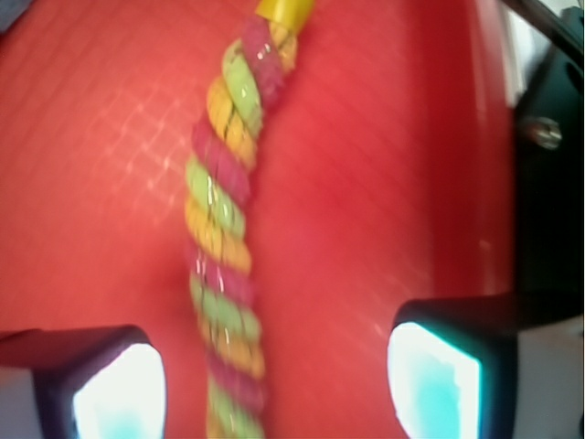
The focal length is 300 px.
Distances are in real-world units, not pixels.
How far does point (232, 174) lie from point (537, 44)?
107 mm

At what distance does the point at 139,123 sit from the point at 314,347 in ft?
0.31

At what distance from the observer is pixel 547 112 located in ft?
0.27

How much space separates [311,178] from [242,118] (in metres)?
0.03

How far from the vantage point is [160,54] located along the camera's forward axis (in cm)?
8.8

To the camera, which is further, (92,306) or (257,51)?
(92,306)

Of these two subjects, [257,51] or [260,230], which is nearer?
[257,51]

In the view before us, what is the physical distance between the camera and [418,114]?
0.10 m

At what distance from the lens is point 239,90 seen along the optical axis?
0.246ft

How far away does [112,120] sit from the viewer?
0.09m

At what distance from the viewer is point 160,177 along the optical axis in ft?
0.31

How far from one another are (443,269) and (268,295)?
6.0 cm

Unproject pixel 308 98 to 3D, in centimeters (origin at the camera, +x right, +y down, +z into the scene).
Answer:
(0.9, -3.9, 9.2)

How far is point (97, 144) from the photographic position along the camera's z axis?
0.298ft

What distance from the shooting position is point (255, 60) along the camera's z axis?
0.247ft

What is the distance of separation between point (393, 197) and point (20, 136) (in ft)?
0.40

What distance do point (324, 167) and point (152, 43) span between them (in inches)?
2.55

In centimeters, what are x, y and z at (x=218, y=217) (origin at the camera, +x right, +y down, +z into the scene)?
(-1.6, -0.2, 8.2)

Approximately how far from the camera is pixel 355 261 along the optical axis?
10.0 centimetres

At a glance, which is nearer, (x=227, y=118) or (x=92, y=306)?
(x=227, y=118)

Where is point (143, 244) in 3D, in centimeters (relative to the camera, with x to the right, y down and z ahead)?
(-4.3, 0.7, 9.6)
